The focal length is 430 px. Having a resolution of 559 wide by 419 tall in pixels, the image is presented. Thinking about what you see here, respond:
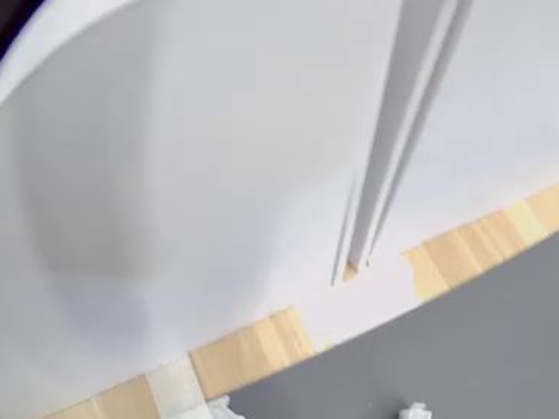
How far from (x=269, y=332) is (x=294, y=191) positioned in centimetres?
10.9

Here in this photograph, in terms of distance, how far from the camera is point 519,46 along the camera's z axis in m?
0.100

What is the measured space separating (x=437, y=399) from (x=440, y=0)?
18.4cm

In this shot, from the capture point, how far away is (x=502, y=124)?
14.4 cm

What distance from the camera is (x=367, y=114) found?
0.356 ft

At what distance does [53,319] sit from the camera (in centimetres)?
11.3

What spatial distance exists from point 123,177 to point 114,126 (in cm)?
1.7

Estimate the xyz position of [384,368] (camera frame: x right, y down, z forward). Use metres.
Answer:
(0.051, 0.079, 0.193)

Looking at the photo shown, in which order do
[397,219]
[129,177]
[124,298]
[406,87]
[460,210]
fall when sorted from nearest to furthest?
[129,177] < [406,87] < [124,298] < [397,219] < [460,210]

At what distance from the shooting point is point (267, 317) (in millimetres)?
214

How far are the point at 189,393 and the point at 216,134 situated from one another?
0.154m

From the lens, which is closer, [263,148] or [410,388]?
[263,148]

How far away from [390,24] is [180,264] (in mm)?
95

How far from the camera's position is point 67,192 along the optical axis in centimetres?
7.7

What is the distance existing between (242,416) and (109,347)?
0.079m

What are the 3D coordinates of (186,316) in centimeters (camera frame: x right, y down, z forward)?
(-4.0, 4.3, 16.6)

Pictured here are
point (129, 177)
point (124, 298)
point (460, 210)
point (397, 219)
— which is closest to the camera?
point (129, 177)

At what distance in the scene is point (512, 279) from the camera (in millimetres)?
213

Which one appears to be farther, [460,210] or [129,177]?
[460,210]

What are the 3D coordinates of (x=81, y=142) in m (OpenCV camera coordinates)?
(-0.042, -0.016, 0.069)

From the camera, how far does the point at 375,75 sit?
0.313ft

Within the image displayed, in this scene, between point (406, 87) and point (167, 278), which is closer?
point (406, 87)

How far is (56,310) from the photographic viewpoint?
0.111 m
